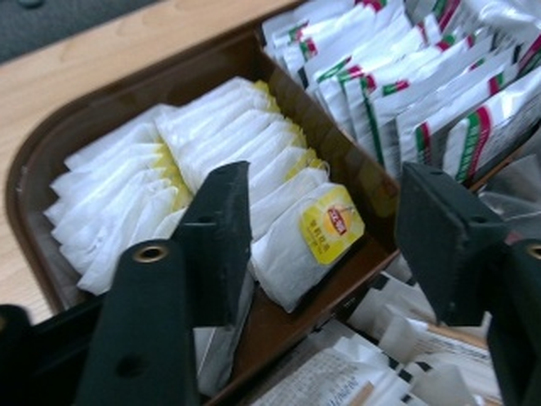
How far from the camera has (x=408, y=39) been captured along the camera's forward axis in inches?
7.31

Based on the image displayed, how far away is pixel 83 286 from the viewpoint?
0.470 feet

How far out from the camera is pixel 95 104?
162mm

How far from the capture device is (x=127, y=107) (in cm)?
17.2

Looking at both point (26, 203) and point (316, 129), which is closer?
point (26, 203)

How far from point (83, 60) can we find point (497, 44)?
254mm

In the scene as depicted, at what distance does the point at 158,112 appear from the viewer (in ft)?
0.588

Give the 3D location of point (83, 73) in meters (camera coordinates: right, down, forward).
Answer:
(-0.122, -0.085, 0.251)

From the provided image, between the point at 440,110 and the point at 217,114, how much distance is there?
0.104 metres

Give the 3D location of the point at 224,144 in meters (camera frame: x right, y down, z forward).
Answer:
(-0.021, -0.027, 0.172)

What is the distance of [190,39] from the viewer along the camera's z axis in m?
0.266

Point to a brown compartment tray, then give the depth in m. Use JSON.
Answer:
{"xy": [75, 127], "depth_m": 0.162}

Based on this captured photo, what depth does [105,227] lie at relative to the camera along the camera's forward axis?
155mm

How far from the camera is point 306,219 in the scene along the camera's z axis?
6.47 inches

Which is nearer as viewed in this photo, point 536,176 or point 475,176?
point 536,176

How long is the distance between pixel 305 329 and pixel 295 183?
65 mm

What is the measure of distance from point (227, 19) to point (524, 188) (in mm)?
231

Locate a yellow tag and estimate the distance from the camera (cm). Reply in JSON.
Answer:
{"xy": [313, 232], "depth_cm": 16.4}
